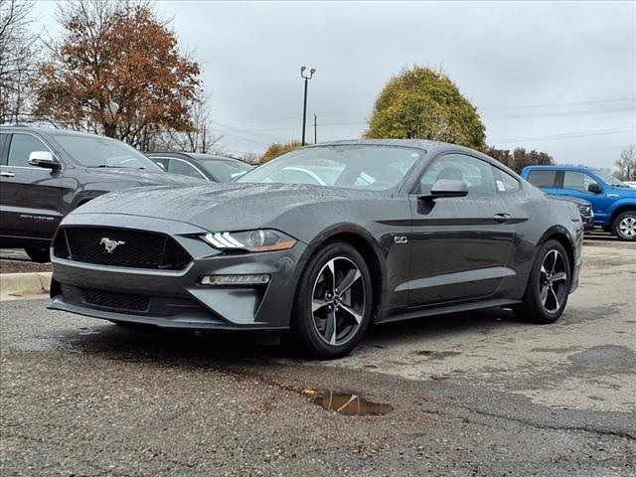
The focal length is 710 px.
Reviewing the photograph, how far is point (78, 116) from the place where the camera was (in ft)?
91.4

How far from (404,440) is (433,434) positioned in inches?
6.4

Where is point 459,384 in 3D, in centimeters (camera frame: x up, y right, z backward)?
(-81, 79, -398)

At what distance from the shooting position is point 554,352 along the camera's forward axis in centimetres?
493

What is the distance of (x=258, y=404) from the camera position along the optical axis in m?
3.41

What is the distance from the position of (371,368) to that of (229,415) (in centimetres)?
125

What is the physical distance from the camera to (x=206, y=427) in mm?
3094

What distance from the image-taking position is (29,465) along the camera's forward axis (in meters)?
2.72

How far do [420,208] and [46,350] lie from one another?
262cm

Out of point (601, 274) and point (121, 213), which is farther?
point (601, 274)

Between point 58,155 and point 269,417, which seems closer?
point 269,417

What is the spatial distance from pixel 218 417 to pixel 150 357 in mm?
1234

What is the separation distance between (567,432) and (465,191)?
2100 mm

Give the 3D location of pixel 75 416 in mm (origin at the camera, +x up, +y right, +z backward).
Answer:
(-804, -1095, -3221)

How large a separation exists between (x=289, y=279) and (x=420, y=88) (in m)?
28.7

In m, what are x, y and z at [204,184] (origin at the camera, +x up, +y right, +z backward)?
(0.37, -0.78, -4.90)

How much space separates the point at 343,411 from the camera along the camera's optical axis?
3.36 meters

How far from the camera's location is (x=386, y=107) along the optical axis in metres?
34.1

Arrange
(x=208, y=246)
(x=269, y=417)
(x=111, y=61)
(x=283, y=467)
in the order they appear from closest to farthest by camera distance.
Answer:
(x=283, y=467)
(x=269, y=417)
(x=208, y=246)
(x=111, y=61)

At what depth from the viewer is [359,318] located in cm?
446

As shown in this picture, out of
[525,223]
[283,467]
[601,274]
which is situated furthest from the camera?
[601,274]

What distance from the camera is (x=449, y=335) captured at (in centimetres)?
546
